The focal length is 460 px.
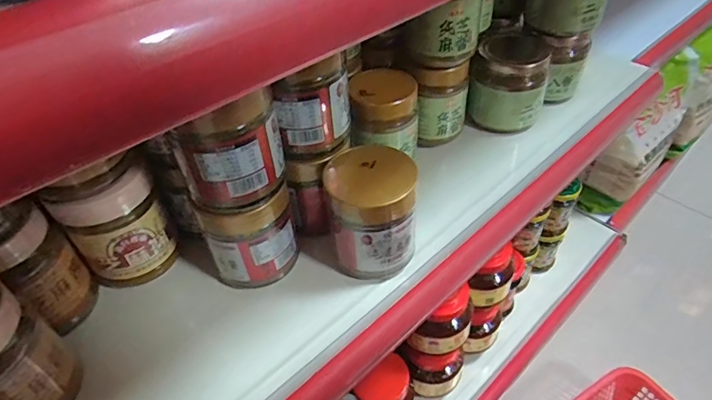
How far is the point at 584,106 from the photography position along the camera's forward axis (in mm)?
673

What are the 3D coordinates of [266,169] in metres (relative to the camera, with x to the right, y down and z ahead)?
(-0.065, -0.022, 0.341)

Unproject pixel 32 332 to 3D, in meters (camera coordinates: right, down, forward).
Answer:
(-0.221, 0.091, 0.325)

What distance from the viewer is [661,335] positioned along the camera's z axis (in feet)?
4.368

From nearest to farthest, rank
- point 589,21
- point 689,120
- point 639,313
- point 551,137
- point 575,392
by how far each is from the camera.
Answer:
1. point 589,21
2. point 551,137
3. point 575,392
4. point 689,120
5. point 639,313

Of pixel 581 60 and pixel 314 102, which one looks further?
pixel 581 60

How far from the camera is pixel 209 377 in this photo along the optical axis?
0.387 metres

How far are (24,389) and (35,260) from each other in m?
0.098

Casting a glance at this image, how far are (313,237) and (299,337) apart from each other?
9.4 centimetres

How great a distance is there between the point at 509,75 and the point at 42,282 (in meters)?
0.485

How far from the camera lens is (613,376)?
0.744 m

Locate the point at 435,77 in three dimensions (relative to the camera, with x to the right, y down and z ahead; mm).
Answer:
(85, -130, 493)

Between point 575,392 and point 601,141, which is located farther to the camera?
point 575,392

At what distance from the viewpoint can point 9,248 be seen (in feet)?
1.146

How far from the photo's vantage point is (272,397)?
386 millimetres

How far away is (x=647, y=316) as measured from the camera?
4.402 feet

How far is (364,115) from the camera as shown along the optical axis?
17.84 inches

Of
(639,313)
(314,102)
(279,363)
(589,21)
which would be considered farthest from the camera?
(639,313)

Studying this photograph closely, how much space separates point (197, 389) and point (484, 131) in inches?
16.76

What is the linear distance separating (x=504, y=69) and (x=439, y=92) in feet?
0.276

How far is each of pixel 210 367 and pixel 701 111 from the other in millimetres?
1029

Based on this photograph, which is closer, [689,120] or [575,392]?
[575,392]

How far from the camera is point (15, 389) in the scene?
1.021 ft
